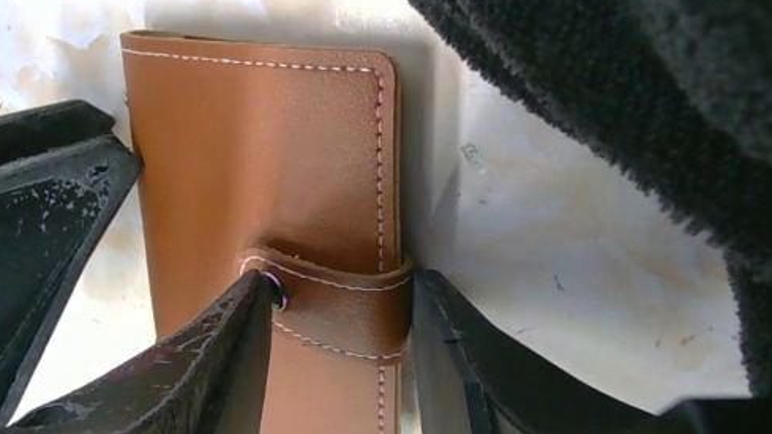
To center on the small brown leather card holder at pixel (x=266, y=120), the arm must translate left.
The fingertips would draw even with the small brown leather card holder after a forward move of 2.9 cm.
